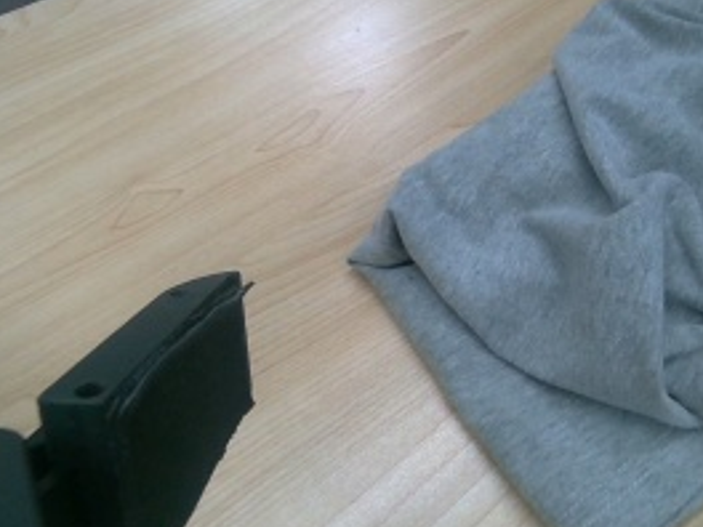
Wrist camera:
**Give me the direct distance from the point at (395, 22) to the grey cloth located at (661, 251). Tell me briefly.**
~21.3 centimetres

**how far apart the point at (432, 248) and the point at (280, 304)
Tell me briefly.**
Approximately 6.4 centimetres.

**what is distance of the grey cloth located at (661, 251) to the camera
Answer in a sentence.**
It's about 16.2 centimetres away.

